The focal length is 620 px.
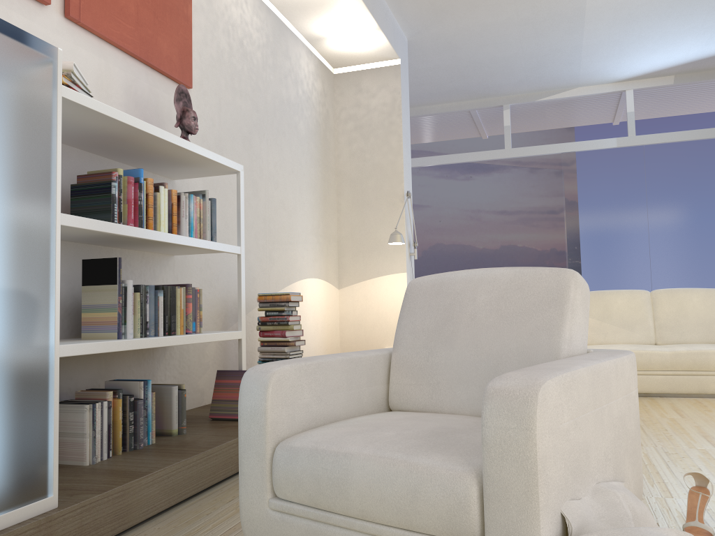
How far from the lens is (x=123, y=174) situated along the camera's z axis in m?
2.75

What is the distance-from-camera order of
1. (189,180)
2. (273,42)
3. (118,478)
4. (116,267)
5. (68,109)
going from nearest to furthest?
(118,478) → (68,109) → (116,267) → (189,180) → (273,42)

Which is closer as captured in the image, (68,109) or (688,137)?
(68,109)

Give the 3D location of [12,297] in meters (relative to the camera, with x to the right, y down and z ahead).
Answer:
(-0.96, 0.08, 1.71)

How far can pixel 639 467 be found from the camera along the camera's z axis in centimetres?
185

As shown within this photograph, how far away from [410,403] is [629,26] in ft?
19.1

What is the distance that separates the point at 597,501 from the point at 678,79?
7.75m

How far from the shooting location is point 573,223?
8073 mm

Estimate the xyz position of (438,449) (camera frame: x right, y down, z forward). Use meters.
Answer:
(0.20, 0.44, 1.50)

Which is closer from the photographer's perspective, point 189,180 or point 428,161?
point 189,180

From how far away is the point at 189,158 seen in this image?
3129 mm

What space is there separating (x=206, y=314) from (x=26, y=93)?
2.26 metres

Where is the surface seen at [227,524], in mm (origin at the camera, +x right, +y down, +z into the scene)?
(-449, 884, 2133)

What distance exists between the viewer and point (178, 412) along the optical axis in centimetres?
292

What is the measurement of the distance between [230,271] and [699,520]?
3.07 metres

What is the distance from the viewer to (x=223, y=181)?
4180mm

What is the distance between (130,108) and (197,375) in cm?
160

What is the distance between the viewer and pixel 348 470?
5.03 feet

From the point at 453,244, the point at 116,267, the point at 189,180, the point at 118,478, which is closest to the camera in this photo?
the point at 118,478

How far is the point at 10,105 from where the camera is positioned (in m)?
1.73

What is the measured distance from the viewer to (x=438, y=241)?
1351 centimetres

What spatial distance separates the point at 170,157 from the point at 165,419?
1.28m

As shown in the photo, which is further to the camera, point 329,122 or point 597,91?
point 597,91
